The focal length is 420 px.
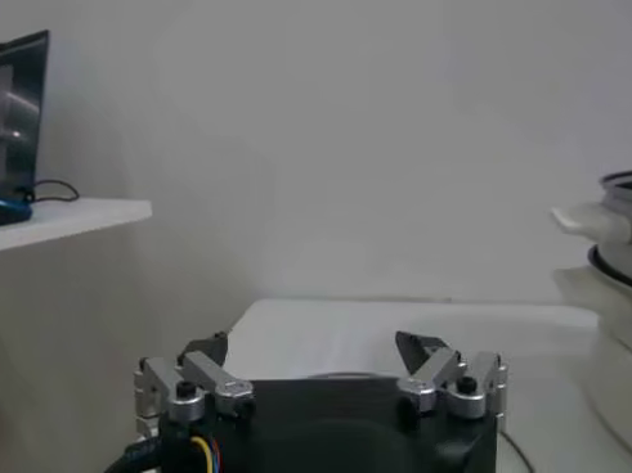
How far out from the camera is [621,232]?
338 millimetres

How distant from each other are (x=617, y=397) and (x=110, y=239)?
0.806 meters

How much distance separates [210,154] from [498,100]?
46.4cm

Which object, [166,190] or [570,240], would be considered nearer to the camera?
[570,240]

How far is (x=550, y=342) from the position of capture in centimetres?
56.0

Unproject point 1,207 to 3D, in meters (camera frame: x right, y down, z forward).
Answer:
(-0.295, -0.027, 0.377)

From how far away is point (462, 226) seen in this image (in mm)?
678

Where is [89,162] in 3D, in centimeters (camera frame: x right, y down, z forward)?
(-43.4, -14.1, 78.1)

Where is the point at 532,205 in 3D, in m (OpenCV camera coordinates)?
(0.323, -0.047, 0.652)

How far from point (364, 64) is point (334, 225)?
256mm

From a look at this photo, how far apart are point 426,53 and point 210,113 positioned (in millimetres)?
358

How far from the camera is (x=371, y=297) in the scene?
73.4 centimetres

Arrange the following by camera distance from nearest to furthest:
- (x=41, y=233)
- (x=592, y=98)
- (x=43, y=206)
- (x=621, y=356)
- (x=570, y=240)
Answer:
(x=621, y=356) < (x=41, y=233) < (x=43, y=206) < (x=592, y=98) < (x=570, y=240)

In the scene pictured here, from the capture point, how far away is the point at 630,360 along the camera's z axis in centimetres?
34.9

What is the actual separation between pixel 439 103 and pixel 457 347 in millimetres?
354

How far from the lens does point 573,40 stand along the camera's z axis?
593mm

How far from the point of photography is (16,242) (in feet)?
1.192

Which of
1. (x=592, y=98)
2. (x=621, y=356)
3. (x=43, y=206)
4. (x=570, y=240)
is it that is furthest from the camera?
(x=570, y=240)

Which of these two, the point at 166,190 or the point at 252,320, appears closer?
the point at 252,320

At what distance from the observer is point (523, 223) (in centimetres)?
66.0

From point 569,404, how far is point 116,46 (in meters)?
0.834

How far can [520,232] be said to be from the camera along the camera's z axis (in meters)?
0.664

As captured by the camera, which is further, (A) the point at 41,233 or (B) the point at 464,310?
(B) the point at 464,310
